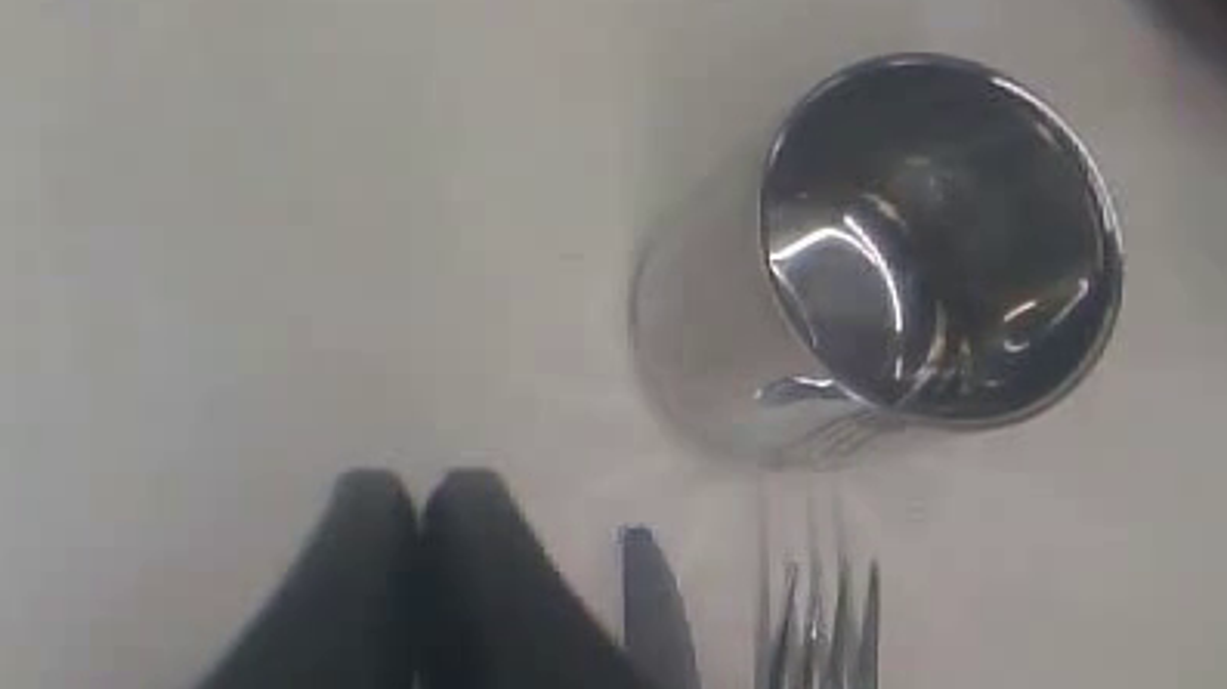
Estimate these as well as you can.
teleop here, will the cup @ <913, 267> fit between the pads at 100 mm open? yes
Give me a length estimate for the cup @ <913, 267>. In mm, please. Tell me briefly. 103 mm end to end.
If you stretched a string from the knife @ <659, 647> straight to the cup @ <913, 267>, how long would it be? In mm, please. Tell me briefly. It's about 97 mm.
In this picture, how far from the camera is the knife @ <659, 647>? In mm, please. Tell me briefly. Roughly 318 mm.
What's the camera's distance to the cup @ <913, 267>? In mm, please. Tell me briefly. About 327 mm.
